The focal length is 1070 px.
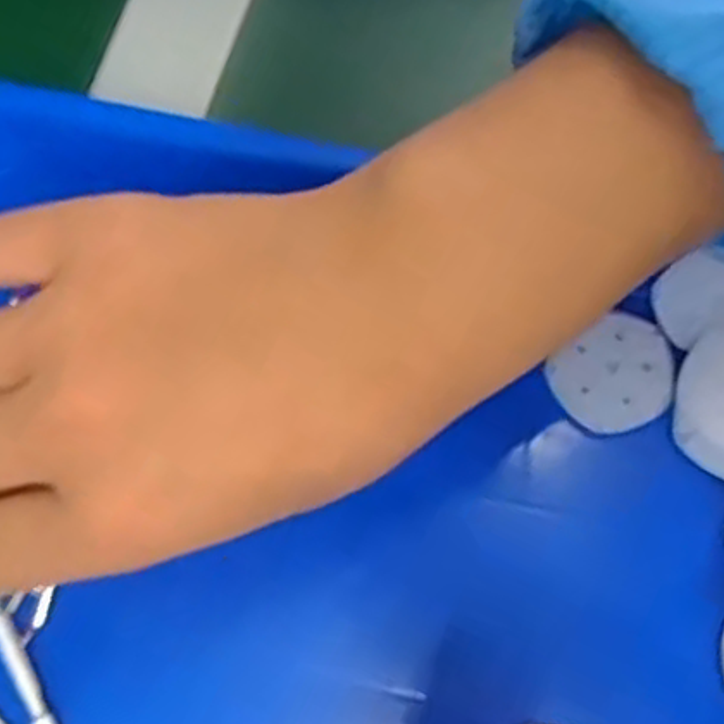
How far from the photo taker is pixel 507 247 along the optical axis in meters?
0.25

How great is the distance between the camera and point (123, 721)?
311mm

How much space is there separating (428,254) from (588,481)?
0.12 m

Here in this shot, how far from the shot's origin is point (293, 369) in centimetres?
24.2

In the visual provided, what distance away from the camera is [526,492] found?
33.3 cm

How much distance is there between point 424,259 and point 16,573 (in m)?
0.12

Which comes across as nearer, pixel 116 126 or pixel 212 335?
pixel 212 335

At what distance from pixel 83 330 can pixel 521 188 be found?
0.10 m

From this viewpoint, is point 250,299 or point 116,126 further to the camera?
point 116,126

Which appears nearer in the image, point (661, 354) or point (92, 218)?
point (92, 218)

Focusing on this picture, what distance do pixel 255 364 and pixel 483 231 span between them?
0.06 metres

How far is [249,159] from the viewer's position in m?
0.33

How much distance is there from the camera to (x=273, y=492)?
251 mm

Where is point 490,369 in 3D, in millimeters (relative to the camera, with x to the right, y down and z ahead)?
(30, 2, 252)

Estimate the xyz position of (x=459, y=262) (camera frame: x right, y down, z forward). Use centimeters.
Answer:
(2.2, -2.3, 24.5)

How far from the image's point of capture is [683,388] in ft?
1.07

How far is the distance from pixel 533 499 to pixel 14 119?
198 mm

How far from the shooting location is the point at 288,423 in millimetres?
245

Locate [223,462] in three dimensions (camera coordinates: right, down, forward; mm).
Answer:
(-31, 23, 244)

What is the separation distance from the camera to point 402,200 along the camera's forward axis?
24.6 cm

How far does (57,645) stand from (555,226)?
18.6 cm
